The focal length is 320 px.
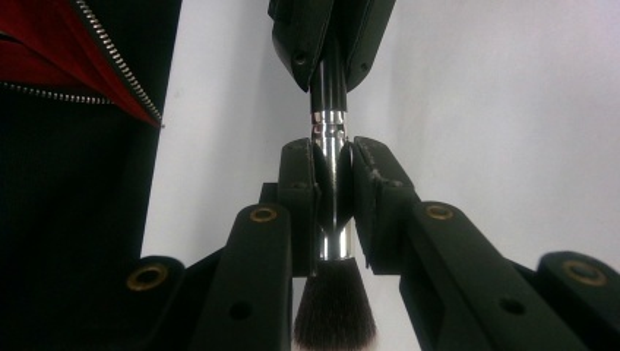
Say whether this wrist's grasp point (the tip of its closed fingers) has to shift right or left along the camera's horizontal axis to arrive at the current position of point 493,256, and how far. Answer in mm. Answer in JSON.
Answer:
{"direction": "right", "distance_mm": 25}

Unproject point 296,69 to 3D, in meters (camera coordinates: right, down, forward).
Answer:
(-0.004, -0.031, 0.095)

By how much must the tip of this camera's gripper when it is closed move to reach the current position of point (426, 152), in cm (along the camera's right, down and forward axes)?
(5.3, -1.8, 5.6)

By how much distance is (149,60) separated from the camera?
0.605ft

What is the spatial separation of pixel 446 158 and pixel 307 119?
0.077 meters

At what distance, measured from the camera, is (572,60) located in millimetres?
168

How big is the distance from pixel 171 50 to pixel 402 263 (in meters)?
0.182

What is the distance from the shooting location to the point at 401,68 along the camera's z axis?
17.6cm

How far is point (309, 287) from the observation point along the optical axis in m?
0.091

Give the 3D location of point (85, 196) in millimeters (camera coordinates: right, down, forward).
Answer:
(-126, 12, 177)

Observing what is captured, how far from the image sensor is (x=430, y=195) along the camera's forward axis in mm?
164

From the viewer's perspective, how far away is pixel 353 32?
10.0 cm

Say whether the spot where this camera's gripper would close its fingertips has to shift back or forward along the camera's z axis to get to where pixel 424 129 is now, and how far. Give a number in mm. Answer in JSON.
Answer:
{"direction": "forward", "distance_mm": 57}

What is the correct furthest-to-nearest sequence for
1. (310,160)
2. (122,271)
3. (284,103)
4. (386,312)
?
1. (284,103)
2. (386,312)
3. (310,160)
4. (122,271)

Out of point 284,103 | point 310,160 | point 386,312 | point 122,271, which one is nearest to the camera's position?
point 122,271

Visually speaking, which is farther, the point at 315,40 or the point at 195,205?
the point at 195,205

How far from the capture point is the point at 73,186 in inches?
6.79

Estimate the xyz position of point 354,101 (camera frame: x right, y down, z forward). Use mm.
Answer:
(25, -41, 175)

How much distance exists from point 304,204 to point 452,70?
0.466 ft

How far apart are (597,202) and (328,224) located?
0.499 feet

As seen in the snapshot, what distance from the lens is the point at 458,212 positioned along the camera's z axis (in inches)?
2.84

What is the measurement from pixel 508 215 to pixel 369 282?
7.8 centimetres

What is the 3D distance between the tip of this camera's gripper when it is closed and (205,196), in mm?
91

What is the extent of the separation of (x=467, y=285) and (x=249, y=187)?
136mm

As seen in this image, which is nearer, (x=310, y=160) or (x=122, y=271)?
(x=122, y=271)

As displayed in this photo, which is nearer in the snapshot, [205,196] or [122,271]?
[122,271]

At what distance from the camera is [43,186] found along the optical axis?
16.4cm
